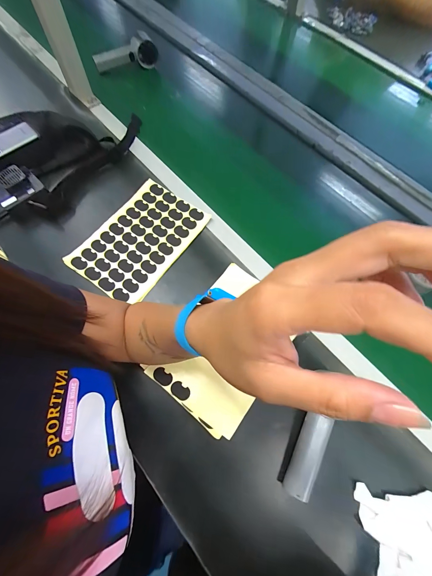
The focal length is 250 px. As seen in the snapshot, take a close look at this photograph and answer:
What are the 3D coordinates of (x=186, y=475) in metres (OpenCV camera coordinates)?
(-0.039, 0.250, 0.335)

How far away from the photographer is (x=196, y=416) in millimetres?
348

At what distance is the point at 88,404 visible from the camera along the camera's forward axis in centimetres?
24.7

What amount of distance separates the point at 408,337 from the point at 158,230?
434 mm

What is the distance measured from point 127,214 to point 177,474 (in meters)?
0.425

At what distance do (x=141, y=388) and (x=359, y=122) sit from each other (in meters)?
1.056

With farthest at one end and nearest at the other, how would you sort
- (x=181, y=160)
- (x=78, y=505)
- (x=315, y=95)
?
1. (x=315, y=95)
2. (x=181, y=160)
3. (x=78, y=505)

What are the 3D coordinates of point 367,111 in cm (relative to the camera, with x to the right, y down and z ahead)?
(49.5, -57.9, 82.2)

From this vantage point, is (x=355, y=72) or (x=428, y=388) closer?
(x=428, y=388)

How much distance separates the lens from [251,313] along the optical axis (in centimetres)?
11.2

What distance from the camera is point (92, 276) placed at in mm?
423

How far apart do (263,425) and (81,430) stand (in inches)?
9.05

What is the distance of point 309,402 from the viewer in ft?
0.348

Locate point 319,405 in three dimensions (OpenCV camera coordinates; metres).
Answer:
(0.043, 0.049, 0.104)

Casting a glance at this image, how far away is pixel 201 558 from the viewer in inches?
11.83

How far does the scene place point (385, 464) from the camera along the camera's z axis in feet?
1.078

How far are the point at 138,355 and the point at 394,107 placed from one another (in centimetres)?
101.4

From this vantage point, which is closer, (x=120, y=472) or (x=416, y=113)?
(x=120, y=472)

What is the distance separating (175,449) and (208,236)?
0.340 meters

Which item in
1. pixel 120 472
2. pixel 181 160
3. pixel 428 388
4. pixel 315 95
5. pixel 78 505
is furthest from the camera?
pixel 315 95

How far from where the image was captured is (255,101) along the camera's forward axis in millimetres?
647

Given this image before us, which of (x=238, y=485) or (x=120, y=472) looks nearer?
(x=120, y=472)

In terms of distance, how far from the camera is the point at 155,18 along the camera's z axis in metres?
0.762
